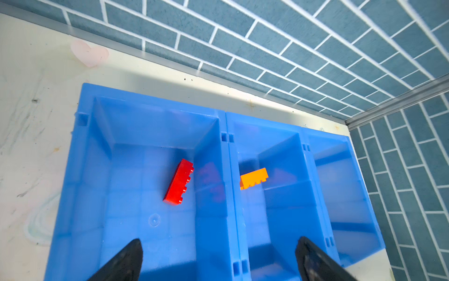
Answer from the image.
how far is the red brick at 179,182 away from the gripper tips
Answer: roughly 6 inches
how far is the divider at 228,194 away from the gripper tips
Answer: roughly 3 inches
how far is the orange brick at 254,178 away from the gripper tips
Answer: roughly 8 inches
